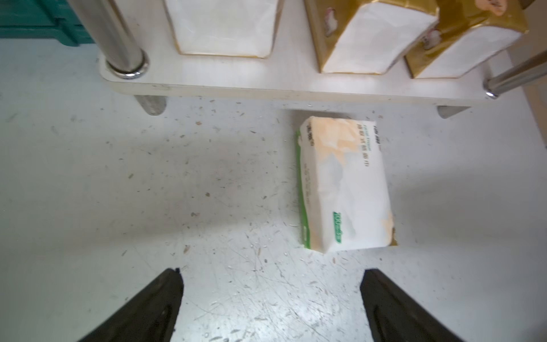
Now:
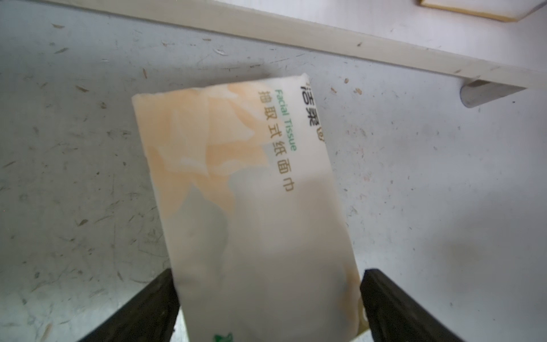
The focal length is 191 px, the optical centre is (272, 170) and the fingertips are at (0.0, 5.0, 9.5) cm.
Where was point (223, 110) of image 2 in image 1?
[344, 128]
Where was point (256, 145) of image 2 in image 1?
[355, 144]
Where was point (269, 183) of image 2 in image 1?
[359, 160]
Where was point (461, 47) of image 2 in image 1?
[434, 94]
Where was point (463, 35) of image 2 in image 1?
[435, 88]
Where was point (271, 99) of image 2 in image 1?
[361, 128]
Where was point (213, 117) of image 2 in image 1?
[341, 130]
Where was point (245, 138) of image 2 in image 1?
[352, 140]
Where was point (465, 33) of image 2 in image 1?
[435, 87]
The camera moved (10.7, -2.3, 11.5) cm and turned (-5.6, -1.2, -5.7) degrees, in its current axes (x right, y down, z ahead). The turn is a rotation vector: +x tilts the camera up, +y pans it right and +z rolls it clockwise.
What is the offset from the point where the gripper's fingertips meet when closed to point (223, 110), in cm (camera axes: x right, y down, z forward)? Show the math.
Match in image 1: (344, 128)
Lens distortion: small
Corrected for the turn = (344, 128) rotated by (5.6, 1.2, 5.7) degrees = (355, 115)
Shift in x = 355 - 223 = 132 px
Pixels from centre = 355 - 272 = 83 px
Depth = (focal length · move right - pixels from centre · move ahead) / shift = (191 · 10.7 - 83 · 11.5) / 132 = (2043.7 - 954.5) / 132 = 1089.2 / 132 = 8.3 cm
Right of the camera ≈ -2.1 cm
Down from the camera ≈ -2.4 cm
Offset = (right, down, depth) - fingertips = (-2.1, -2.4, 8.3) - (0.0, 5.0, 9.5) = (-2.1, -7.4, -1.2) cm
Would closing now pinch that exact spot? no
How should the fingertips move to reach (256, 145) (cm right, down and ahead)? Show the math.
Match in image 1: (355, 144)
Lens distortion: small
Corrected for the turn = (355, 144) rotated by (5.6, 1.2, 5.7) degrees = (364, 133)
Shift in x = 364 - 256 = 108 px
Pixels from centre = 364 - 272 = 92 px
Depth = (focal length · move right - pixels from centre · move ahead) / shift = (191 · 10.7 - 92 · 11.5) / 108 = (2043.7 - 1058) / 108 = 985.7 / 108 = 9.1 cm
Right of the camera = (x - centre x) · depth / focal length = (256 - 272) · 9.1 / 191 = -0.8 cm
Down from the camera = (y - centre y) · depth / focal length = (145 - 170) · 9.1 / 191 = -1.2 cm
Offset = (right, down, depth) - fingertips = (-0.8, -1.2, 9.1) - (0.0, 5.0, 9.5) = (-0.8, -6.2, -0.4) cm
Would closing now pinch that exact spot? no
